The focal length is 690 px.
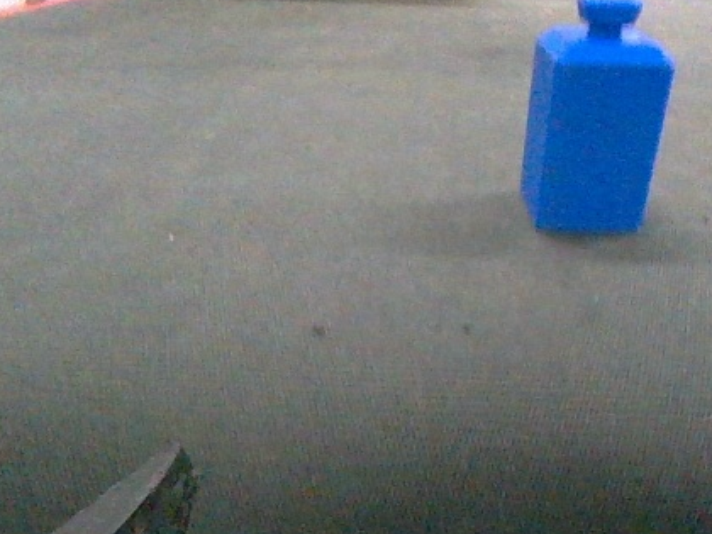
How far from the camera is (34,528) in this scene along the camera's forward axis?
7.80 inches

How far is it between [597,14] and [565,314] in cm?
11.2

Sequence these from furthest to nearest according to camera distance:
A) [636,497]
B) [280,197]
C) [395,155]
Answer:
1. [395,155]
2. [280,197]
3. [636,497]

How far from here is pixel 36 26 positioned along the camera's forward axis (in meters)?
0.751

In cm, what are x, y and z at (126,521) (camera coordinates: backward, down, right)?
(-8.3, 3.0, -2.7)

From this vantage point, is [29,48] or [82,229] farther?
[29,48]

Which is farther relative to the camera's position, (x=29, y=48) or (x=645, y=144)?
(x=29, y=48)

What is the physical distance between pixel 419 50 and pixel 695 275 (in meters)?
0.471

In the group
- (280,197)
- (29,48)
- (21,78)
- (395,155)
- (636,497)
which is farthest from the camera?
(29,48)

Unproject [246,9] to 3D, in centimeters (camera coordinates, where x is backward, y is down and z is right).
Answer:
(-89.2, -31.5, -13.1)

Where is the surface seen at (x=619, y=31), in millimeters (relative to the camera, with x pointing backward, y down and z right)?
(-254, -88, 98)

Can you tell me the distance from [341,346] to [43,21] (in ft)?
2.340

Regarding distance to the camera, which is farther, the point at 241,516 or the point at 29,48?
the point at 29,48

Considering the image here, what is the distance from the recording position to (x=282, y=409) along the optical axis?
20.1cm

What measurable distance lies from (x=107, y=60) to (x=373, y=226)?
0.409 m

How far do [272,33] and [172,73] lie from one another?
0.674ft

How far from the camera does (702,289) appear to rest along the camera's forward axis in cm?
23.8

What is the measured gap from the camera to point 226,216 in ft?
0.996

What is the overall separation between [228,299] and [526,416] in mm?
110

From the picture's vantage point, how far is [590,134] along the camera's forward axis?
259 millimetres

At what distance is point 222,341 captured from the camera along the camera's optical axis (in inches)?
8.68

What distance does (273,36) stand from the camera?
0.724 metres

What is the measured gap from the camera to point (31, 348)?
22.4cm
